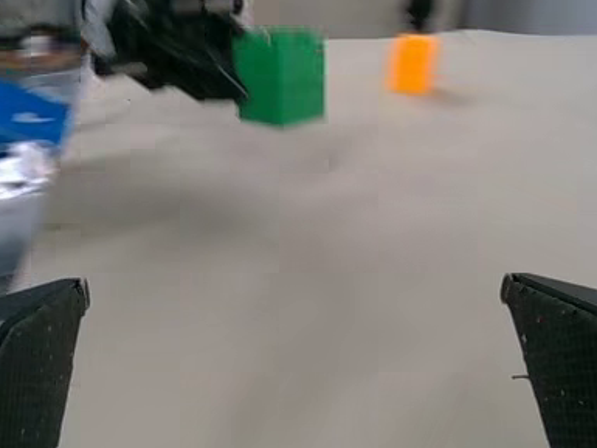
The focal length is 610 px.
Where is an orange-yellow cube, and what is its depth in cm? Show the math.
Location: (414, 50)
Edge pixels: (410, 94), (416, 34)
Size in the image = √((416 - 410)² + (94 - 34)²) = 60 px
Physical size ≈ 4.9 cm
Distance from the camera = focal length × physical size / size in the image = 610 × 4.9 / 60 = 49.8 cm
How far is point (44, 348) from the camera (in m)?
0.083
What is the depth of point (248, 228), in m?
0.311
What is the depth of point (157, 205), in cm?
33.1
